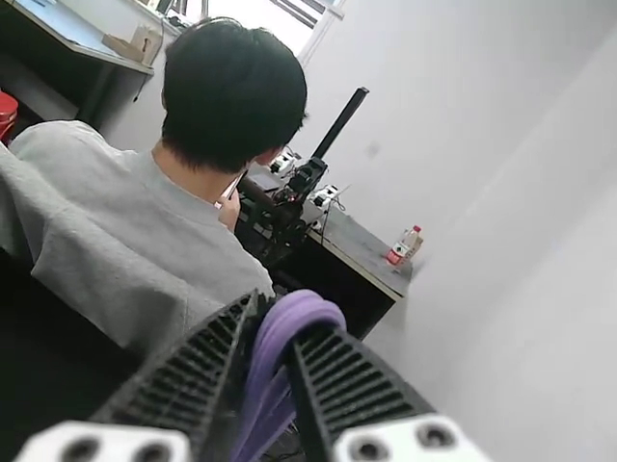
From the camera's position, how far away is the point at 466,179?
84.62 inches

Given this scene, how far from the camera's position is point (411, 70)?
214.5 cm

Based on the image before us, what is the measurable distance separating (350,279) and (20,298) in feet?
5.105

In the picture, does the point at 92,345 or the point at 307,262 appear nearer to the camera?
the point at 92,345

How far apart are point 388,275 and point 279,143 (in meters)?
1.376

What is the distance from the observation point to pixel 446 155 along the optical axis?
2157mm

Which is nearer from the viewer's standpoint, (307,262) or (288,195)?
(288,195)

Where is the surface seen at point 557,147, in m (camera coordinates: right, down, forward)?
(1.062, -0.330, 1.827)

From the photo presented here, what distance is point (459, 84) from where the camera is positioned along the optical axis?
2.095 m

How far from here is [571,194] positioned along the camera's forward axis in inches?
61.39

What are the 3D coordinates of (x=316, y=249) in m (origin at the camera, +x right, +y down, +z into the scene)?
(0.064, 0.104, 1.970)

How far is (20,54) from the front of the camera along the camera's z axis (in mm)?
2484

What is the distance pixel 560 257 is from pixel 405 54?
1.247m

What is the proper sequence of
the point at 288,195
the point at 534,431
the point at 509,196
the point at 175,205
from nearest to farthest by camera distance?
the point at 175,205
the point at 534,431
the point at 288,195
the point at 509,196

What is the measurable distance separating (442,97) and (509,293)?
104.7 centimetres

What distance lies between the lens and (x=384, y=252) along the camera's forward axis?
2.138m

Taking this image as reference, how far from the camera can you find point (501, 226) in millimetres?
1847
